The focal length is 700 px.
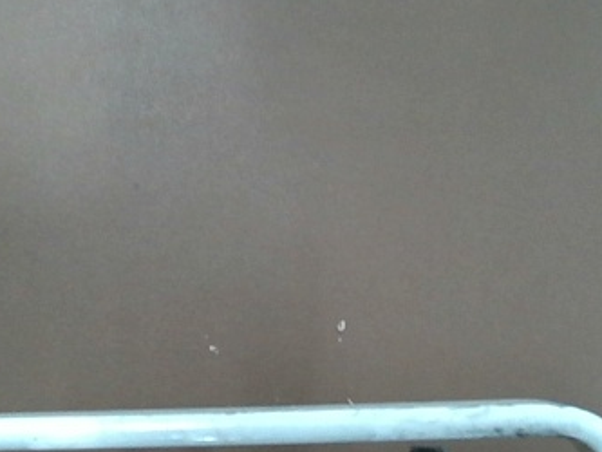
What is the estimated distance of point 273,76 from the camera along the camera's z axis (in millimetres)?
299

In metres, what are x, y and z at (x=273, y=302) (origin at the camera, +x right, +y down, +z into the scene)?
(-0.012, 0.032, 0.295)

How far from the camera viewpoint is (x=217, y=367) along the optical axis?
292 millimetres

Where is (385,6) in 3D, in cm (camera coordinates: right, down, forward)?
(3.6, -9.4, 30.2)

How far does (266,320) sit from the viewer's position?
294 millimetres

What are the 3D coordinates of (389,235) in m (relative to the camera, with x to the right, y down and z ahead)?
(0.037, 0.004, 0.298)

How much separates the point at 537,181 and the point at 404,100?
6.5 cm

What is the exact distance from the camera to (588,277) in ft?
0.987

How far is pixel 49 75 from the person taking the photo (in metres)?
0.294

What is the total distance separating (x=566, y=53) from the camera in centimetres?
30.5

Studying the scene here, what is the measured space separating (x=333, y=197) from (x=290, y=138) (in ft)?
0.102

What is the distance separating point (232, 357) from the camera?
293 millimetres

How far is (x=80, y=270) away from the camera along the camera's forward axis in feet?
0.956

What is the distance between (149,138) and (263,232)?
63mm

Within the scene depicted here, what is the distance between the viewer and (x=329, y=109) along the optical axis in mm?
299

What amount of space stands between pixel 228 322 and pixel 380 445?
0.266ft

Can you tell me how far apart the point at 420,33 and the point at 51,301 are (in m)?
0.194

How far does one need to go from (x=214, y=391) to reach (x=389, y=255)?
93 mm
